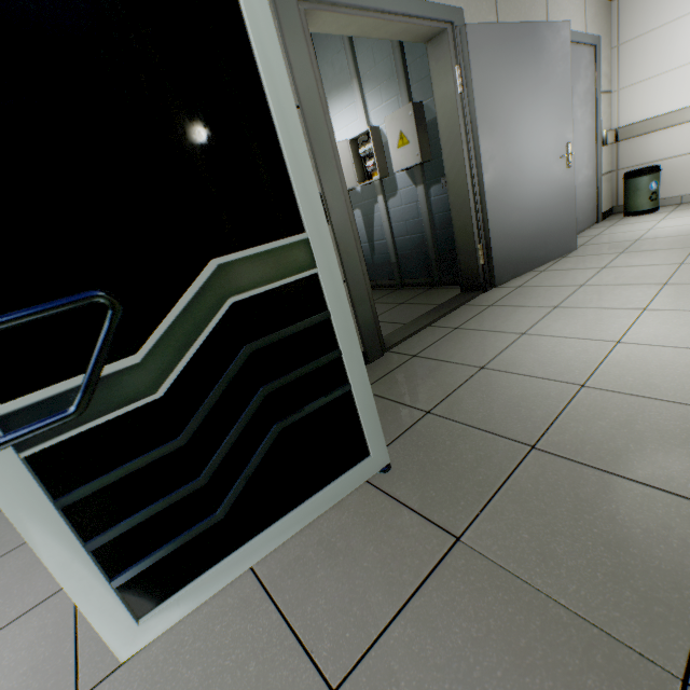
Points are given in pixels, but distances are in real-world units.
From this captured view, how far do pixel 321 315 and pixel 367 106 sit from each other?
3.55m

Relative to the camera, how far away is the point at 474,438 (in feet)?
4.75

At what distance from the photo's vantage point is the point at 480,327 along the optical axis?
8.29 feet

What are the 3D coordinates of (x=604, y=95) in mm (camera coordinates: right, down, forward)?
(3417, -3289, 4547)

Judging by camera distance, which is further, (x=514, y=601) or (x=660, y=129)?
(x=660, y=129)

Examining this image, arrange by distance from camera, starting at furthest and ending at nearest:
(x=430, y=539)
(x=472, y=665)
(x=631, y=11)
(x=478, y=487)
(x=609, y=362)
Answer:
1. (x=631, y=11)
2. (x=609, y=362)
3. (x=478, y=487)
4. (x=430, y=539)
5. (x=472, y=665)

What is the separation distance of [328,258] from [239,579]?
1.08 m

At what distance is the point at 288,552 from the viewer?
1.17 meters

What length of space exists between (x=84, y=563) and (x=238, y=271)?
0.85m

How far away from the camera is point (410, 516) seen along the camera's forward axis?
1.17m

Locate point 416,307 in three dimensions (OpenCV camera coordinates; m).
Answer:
(0.70, -0.37, 3.39)

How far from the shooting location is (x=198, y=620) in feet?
3.37

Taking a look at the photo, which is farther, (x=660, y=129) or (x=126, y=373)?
(x=660, y=129)

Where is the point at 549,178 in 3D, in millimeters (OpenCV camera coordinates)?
(1954, -1593, 3299)

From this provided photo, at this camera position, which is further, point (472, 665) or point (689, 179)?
point (689, 179)

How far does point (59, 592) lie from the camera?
126 centimetres

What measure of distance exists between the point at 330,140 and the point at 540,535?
7.02ft

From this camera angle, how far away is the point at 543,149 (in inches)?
126

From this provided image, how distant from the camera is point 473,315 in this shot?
9.14 ft

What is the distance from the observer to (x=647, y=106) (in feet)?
14.7

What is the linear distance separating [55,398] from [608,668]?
1.33 metres

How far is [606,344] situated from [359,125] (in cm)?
341

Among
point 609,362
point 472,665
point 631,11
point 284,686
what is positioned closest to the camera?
point 472,665
